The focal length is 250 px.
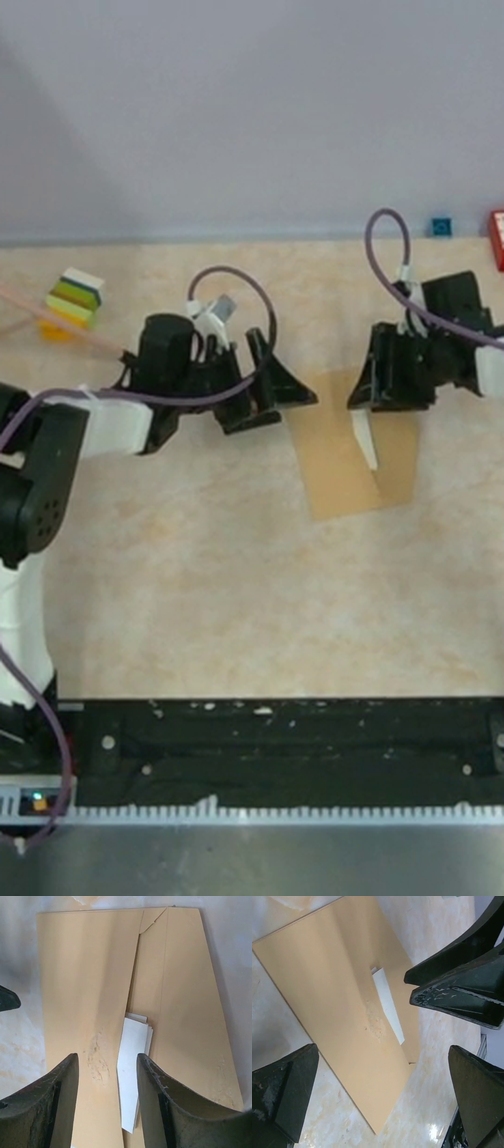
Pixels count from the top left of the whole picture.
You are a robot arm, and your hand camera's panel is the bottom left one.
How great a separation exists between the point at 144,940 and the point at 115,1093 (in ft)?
0.40

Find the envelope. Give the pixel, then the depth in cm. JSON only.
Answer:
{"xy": [89, 982], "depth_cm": 18.3}

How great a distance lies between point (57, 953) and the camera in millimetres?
191

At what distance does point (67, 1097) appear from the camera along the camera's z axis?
102 mm

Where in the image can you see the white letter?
[132,1056]

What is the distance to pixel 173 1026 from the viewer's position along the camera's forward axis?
16.1 cm

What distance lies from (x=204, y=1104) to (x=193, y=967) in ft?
0.30

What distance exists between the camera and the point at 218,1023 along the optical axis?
5.76 inches

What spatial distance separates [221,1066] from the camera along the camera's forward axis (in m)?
0.15

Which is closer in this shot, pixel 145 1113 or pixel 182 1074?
pixel 145 1113

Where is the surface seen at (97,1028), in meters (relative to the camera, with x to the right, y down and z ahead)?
(-0.023, 0.005, 0.192)

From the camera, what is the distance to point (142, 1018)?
6.74 inches

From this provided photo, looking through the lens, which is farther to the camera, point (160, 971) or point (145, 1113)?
point (160, 971)

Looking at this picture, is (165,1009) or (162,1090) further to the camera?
(165,1009)

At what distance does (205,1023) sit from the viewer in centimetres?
15.0

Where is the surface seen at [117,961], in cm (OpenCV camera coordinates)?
(-0.6, -4.1, 16.7)

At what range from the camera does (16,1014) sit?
0.782ft

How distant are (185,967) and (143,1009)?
0.131 ft

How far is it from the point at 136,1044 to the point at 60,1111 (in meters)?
0.09
